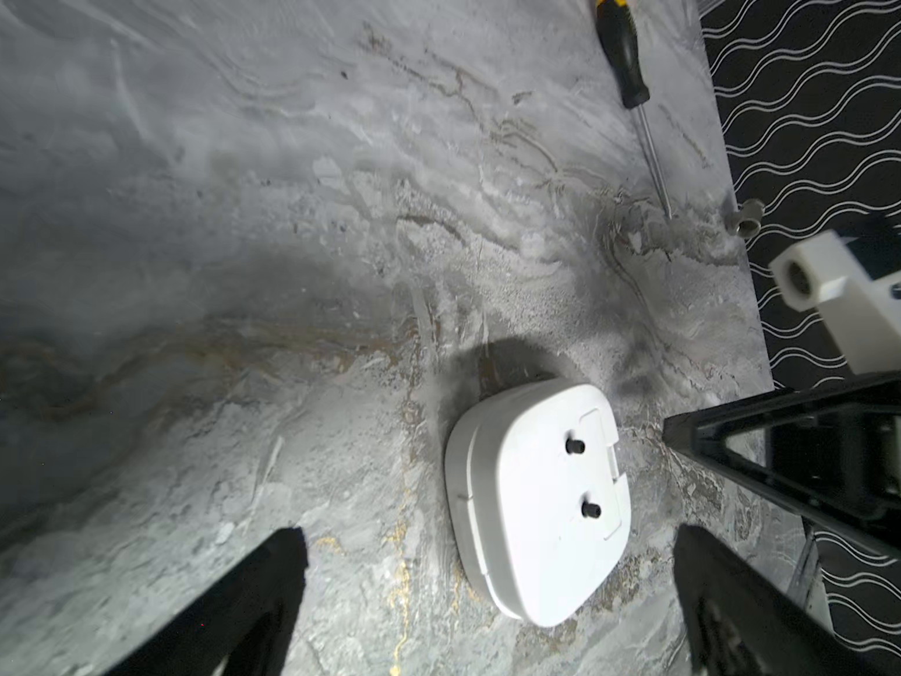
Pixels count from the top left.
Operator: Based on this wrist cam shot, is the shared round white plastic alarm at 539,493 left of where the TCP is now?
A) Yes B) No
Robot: B) No
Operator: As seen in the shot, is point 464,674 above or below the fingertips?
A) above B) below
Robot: B) below
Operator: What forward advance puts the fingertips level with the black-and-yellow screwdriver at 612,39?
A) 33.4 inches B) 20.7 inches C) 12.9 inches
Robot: C) 12.9 inches
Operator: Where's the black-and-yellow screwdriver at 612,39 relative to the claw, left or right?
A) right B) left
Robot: A) right
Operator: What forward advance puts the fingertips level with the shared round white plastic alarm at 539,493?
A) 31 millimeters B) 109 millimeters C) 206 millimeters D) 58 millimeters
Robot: D) 58 millimeters
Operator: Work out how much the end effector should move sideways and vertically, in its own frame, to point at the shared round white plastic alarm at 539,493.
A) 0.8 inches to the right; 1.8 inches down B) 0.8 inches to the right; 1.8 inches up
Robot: A) 0.8 inches to the right; 1.8 inches down
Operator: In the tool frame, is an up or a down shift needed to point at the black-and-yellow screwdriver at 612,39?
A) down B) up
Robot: B) up
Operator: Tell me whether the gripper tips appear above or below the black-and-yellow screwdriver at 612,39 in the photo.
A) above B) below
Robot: B) below
